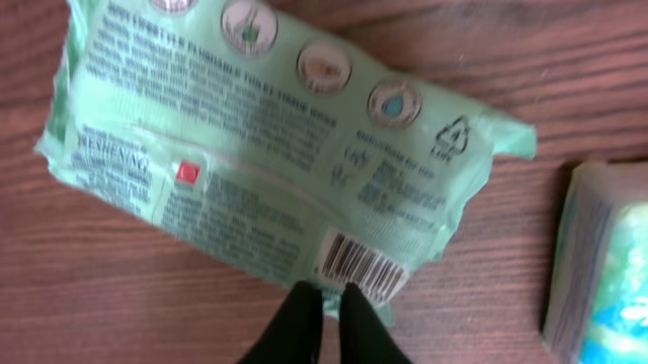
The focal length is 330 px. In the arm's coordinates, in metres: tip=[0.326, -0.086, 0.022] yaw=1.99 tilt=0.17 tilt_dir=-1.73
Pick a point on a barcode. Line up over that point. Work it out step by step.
Barcode: pixel (351, 263)
Going straight down, the gripper lands at: (326, 280)
Error right in the image ≈ 0.008 m
Error up in the image ≈ 0.006 m
Image right, in the arm's axes = (cos(yaw), sin(yaw)) = (cos(1.99), sin(1.99)) = (-0.407, 0.913)
Image up, in the arm's axes = (-sin(yaw), cos(yaw)) = (-0.913, -0.407)
Move = error right · image right + error up · image up = 0.008 · (-0.407, 0.913) + 0.006 · (-0.913, -0.407) = (-0.009, 0.005) m
Goal = tip + move = (0.326, -0.086) + (-0.009, 0.005) = (0.317, -0.081) m
Distance to move = √((-0.009)² + 0.005²) = 0.010 m
Lined up already (within 0.02 m)? 0.010 < 0.02, so yes
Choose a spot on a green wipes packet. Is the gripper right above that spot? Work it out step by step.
Green wipes packet: pixel (300, 158)
Going straight down, the gripper lands at: (326, 280)
Error right in the image ≈ -0.008 m
Error up in the image ≈ 0.039 m
Image right, in the arm's axes = (cos(yaw), sin(yaw)) = (cos(1.99), sin(1.99)) = (-0.407, 0.913)
Image up, in the arm's axes = (-sin(yaw), cos(yaw)) = (-0.913, -0.407)
Move = error right · image right + error up · image up = -0.008 · (-0.407, 0.913) + 0.039 · (-0.913, -0.407) = (-0.032, -0.023) m
Goal = tip + move = (0.326, -0.086) + (-0.032, -0.023) = (0.294, -0.109) m
Distance to move = √((-0.032)² + (-0.023)²) = 0.039 m
Lined up (within 0.02 m)? 0.039 ≥ 0.02, so no
